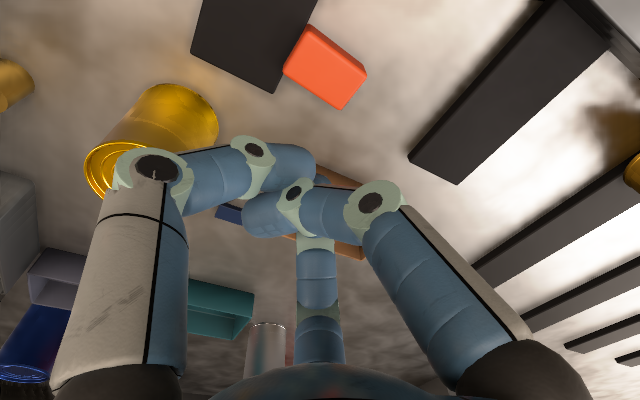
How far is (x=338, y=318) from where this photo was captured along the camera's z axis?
0.124m

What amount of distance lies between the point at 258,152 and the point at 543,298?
54.3cm

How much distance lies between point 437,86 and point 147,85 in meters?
0.217

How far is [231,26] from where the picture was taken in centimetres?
19.0

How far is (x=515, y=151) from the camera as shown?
10.97 inches

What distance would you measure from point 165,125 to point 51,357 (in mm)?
378

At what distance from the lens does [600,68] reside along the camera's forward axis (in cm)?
23.0

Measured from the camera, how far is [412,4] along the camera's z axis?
197 millimetres

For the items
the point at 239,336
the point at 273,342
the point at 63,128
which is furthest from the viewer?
the point at 239,336

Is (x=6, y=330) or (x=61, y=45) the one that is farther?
(x=6, y=330)

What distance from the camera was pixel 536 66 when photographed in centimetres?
21.5

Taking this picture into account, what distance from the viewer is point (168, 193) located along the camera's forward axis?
72mm

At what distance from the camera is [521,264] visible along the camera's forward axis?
0.382 meters

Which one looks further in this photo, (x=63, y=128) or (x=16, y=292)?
(x=16, y=292)

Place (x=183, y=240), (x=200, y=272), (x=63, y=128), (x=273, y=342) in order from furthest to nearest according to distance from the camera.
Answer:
(x=273, y=342), (x=200, y=272), (x=63, y=128), (x=183, y=240)

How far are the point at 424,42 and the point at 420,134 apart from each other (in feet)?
0.244

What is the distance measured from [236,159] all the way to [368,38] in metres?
0.162

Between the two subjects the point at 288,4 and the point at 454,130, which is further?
the point at 454,130

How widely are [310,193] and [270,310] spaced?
0.402m

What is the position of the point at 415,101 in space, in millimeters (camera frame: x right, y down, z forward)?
(75, -78, 242)

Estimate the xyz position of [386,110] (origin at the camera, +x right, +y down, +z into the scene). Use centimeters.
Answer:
(5.3, -7.2, 24.6)

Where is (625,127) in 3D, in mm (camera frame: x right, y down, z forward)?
(265, -63, 266)

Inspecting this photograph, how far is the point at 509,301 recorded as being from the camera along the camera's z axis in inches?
18.57
